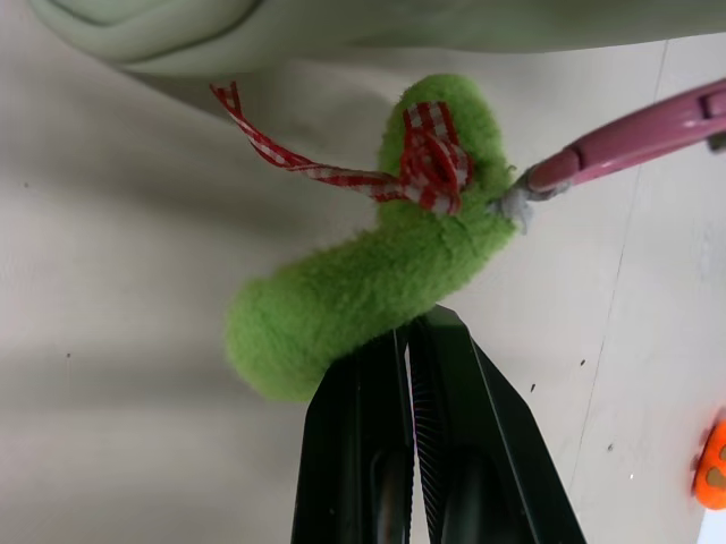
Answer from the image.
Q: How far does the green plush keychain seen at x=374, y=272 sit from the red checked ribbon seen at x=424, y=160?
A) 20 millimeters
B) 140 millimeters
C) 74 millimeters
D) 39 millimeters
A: A
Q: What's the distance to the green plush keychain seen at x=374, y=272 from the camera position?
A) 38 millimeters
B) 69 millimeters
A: B
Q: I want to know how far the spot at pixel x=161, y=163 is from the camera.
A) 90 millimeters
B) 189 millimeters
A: A
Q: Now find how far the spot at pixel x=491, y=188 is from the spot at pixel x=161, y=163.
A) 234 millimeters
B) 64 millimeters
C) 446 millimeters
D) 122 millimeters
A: B
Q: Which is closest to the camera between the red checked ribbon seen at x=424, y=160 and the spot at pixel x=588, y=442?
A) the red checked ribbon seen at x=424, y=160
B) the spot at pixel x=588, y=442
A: A
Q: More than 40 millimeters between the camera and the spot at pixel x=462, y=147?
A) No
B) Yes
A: B
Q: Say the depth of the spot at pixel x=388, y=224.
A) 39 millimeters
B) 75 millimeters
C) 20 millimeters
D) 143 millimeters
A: B
